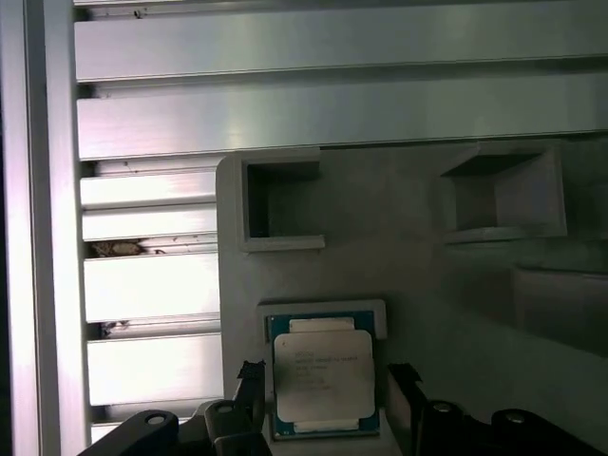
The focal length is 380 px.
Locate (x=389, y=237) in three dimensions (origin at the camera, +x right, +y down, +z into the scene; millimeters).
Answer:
(41, 3, 180)

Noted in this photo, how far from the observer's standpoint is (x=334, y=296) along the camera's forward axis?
0.586 ft

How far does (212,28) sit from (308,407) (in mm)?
187

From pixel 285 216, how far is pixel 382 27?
0.11 m

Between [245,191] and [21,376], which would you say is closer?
[245,191]

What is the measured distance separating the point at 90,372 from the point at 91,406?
0.65 inches

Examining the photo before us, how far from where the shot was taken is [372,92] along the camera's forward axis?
19.0 cm

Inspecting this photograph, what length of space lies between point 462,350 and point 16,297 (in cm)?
21.7

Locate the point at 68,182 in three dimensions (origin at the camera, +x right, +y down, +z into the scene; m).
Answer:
(-0.116, -0.025, 0.184)

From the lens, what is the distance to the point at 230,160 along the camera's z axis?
18.1 centimetres

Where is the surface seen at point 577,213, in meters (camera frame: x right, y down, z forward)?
(0.135, -0.010, 0.183)

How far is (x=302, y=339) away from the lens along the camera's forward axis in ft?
0.54

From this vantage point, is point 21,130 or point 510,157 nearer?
point 510,157

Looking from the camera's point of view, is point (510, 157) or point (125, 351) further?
point (125, 351)

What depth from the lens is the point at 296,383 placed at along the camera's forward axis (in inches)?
6.37

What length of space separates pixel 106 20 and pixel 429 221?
0.19 metres

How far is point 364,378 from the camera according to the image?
16.3 cm

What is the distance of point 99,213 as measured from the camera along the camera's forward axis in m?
0.18

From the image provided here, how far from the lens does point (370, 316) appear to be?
0.17 metres

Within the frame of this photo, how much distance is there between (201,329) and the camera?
0.601 feet

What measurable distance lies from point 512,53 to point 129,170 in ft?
0.67
